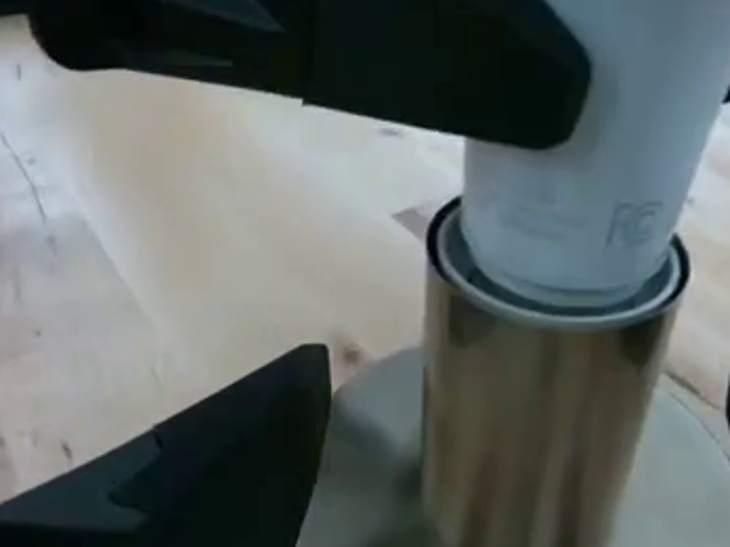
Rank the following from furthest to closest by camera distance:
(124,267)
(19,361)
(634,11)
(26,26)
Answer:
1. (26,26)
2. (124,267)
3. (19,361)
4. (634,11)

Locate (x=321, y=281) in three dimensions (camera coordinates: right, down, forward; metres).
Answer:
(-0.013, 0.003, 0.226)

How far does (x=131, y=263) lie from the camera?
0.240 m

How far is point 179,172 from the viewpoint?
28.6 cm

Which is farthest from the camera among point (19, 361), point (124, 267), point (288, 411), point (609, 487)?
point (124, 267)

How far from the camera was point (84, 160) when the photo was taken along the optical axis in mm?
298

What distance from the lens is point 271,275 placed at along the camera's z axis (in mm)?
231

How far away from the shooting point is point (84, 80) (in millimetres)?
363

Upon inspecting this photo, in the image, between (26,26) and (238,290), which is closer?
(238,290)

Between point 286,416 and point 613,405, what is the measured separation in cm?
4.8

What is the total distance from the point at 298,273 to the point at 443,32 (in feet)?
0.541

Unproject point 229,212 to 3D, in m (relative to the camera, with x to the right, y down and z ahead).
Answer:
(-0.049, -0.023, 0.262)

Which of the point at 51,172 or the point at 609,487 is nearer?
the point at 609,487

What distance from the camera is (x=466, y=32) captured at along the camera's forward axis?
2.71 inches

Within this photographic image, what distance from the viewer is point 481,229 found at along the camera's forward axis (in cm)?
9.2

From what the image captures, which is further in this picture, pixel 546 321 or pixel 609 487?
pixel 609 487

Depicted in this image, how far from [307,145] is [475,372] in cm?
21.7

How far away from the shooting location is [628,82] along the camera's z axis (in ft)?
0.220

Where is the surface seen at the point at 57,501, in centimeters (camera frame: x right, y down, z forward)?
(-2.6, 2.0, 6.4)

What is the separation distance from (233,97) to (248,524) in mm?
293

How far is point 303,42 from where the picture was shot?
84 millimetres

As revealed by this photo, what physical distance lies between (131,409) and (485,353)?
0.123m

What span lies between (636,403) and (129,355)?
150mm
